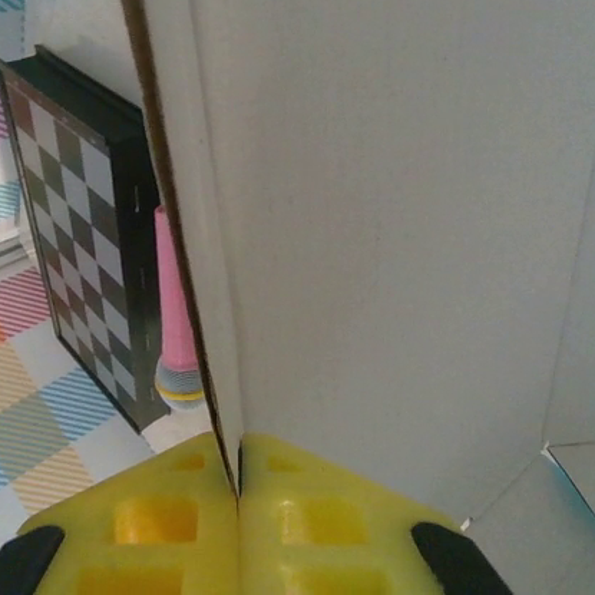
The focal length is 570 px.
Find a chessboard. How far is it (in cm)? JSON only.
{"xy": [83, 237], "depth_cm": 48.0}
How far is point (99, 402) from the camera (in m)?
0.799
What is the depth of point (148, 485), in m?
0.073
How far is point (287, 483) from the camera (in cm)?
7.3
